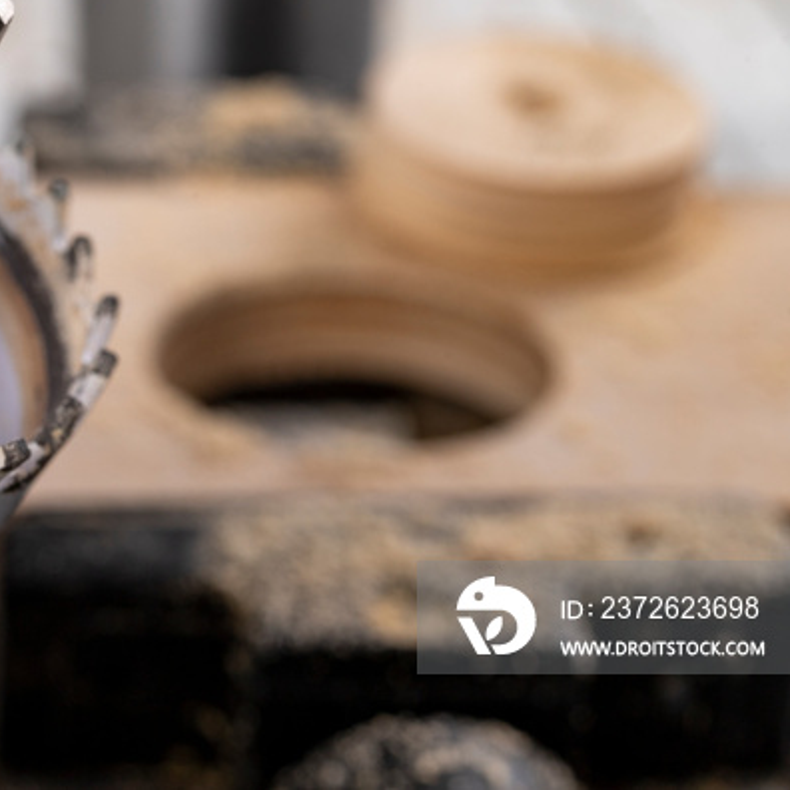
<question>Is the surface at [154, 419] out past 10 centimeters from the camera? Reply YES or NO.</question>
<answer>YES</answer>
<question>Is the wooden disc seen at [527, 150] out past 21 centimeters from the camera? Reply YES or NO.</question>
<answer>YES</answer>
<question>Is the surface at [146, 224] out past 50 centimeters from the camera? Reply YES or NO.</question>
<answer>NO</answer>
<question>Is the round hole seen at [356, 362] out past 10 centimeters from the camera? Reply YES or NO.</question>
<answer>YES</answer>
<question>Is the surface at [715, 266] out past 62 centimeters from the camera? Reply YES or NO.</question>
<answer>NO</answer>
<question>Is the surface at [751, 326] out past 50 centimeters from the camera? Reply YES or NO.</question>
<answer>NO</answer>
